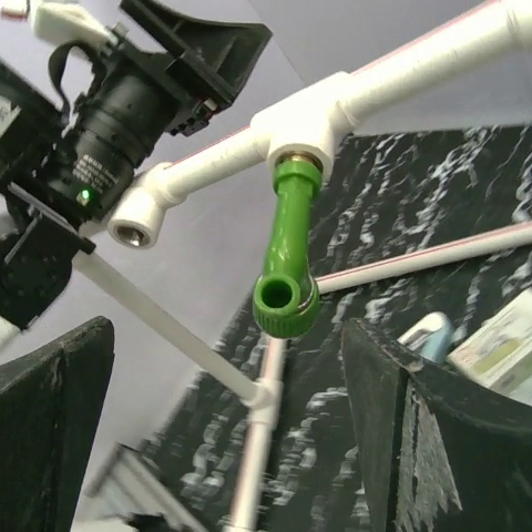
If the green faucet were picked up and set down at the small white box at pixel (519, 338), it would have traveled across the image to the right.
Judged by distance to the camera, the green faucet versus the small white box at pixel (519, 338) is closer.
